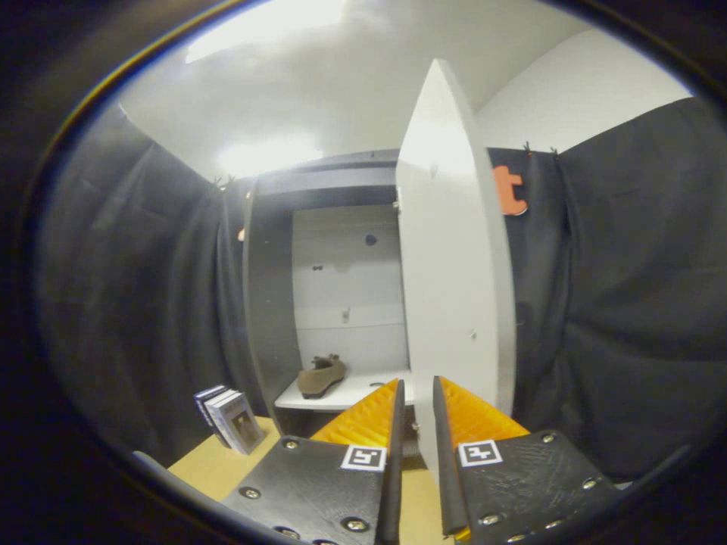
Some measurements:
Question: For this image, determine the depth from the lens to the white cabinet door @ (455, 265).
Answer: Its depth is about 21.0 cm.

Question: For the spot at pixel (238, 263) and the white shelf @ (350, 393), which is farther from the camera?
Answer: The farther one is the spot at pixel (238, 263).

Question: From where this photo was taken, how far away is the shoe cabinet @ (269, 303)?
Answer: I'd say 59.7 cm.

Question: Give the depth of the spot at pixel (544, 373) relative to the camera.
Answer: I'd estimate 74.8 cm.

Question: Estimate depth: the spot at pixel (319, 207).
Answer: 79.2 cm or so.

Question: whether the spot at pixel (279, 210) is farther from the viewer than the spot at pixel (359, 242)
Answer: no

